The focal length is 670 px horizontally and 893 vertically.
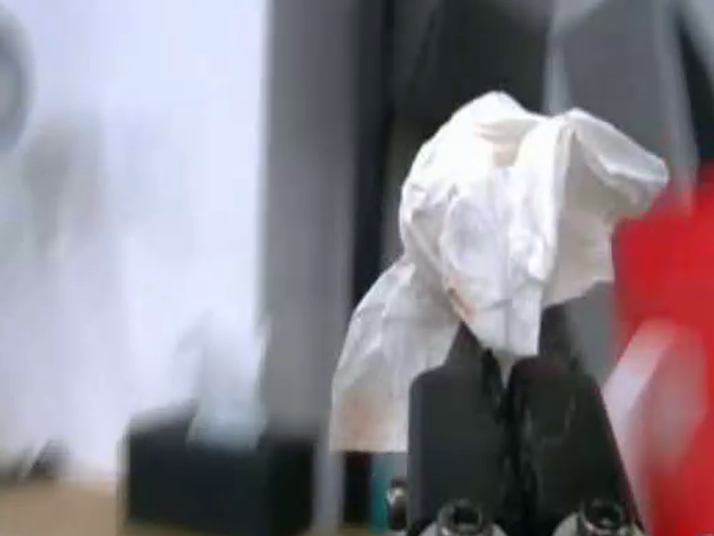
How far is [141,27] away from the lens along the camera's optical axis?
0.972 metres

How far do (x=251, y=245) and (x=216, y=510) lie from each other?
26.3cm

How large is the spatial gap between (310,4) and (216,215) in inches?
10.24

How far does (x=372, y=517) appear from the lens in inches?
38.82

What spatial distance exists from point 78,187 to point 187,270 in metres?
0.205

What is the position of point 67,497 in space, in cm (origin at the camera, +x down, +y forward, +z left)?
(23.5, 93.2, 38.7)

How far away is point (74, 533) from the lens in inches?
32.33

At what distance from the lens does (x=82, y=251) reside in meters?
1.015

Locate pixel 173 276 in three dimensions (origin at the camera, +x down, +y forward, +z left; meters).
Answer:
(0.012, 0.949, 0.245)

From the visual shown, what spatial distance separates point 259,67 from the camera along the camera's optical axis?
89.6 centimetres

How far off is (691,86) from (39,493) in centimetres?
146.1

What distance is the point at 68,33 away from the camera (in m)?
1.024

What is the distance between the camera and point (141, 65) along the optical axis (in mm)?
972

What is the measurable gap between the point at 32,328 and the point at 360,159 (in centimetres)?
52.9

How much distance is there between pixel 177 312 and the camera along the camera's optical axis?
0.947 metres

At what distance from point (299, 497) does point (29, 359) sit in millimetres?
496

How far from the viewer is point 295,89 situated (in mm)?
953

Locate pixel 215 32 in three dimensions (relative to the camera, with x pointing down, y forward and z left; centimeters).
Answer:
(-22.6, 92.3, 17.9)
